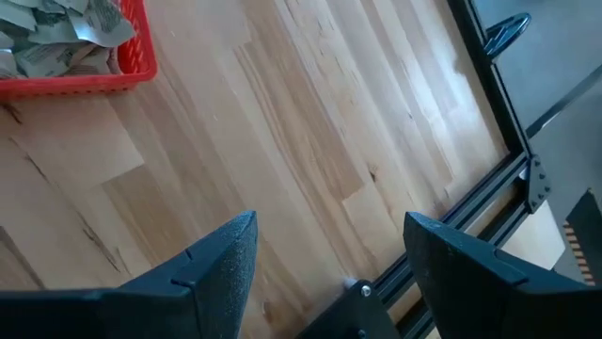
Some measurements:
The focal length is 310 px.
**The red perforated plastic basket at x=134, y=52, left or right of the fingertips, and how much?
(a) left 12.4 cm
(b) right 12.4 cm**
a

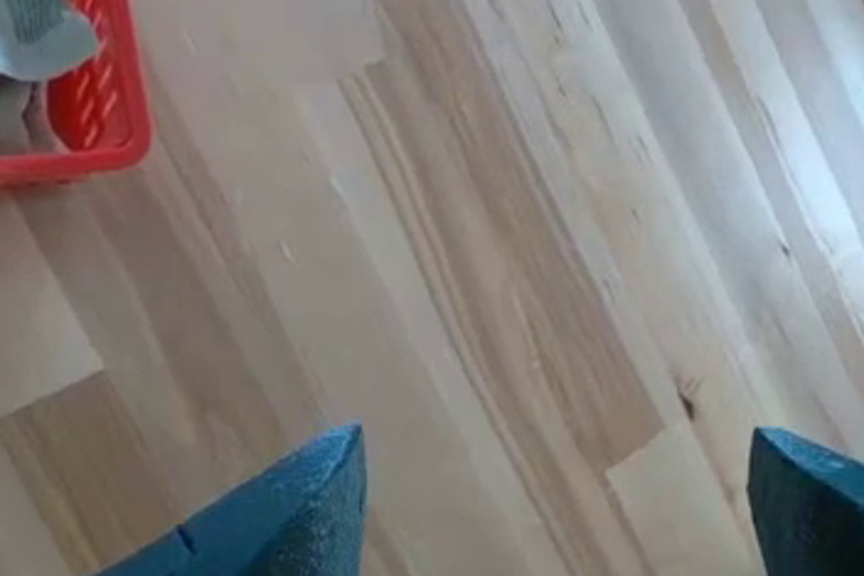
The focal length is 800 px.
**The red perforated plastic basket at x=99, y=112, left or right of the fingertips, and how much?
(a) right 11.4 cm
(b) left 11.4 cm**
b

